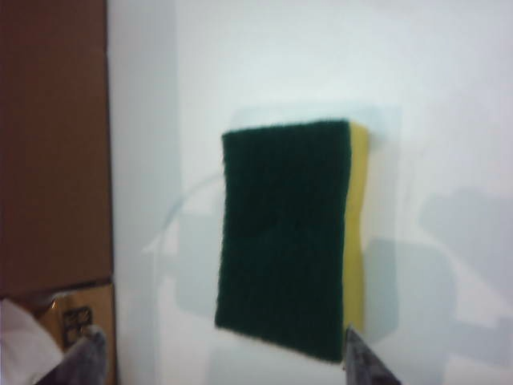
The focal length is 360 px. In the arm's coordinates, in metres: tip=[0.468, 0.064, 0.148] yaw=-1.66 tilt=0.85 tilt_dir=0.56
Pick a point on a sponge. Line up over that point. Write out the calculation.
Sponge: pixel (287, 172)
Spot straight below the gripper: (346, 290)
Gap right in the image: about -0.028 m
Gap up in the image: about 0.054 m
Image right, in the arm's axes = (cos(yaw), sin(yaw)) = (cos(-1.66), sin(-1.66)) = (-0.089, -0.996)
Image up, in the arm's axes = (-sin(yaw), cos(yaw)) = (0.996, -0.089)
Move = gap right * image right + gap up * image up = -0.028 * (-0.089, -0.996) + 0.054 * (0.996, -0.089) = (0.056, 0.023) m
Target = tip + move = (0.468, 0.064) + (0.056, 0.023) = (0.524, 0.087) m
Distance to move = sqrt(0.056^2 + 0.023^2) = 0.061 m
Already lined up (within 0.02 m)? 0.061 >= 0.02, so no
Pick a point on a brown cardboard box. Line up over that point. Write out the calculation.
Brown cardboard box: pixel (97, 300)
Spot straight below the gripper: (346, 290)
Gap right in the image: about -0.198 m
Gap up in the image: about -0.031 m
Image right, in the arm's axes = (cos(yaw), sin(yaw)) = (cos(-1.66), sin(-1.66)) = (-0.089, -0.996)
Image up, in the arm's axes = (-sin(yaw), cos(yaw)) = (0.996, -0.089)
Move = gap right * image right + gap up * image up = -0.198 * (-0.089, -0.996) + (-0.031) * (0.996, -0.089) = (-0.013, 0.200) m
Target = tip + move = (0.468, 0.064) + (-0.013, 0.200) = (0.455, 0.264) m
Distance to move = sqrt((-0.013)^2 + 0.200^2) = 0.200 m
Already lined up (within 0.02 m)? 0.200 >= 0.02, so no
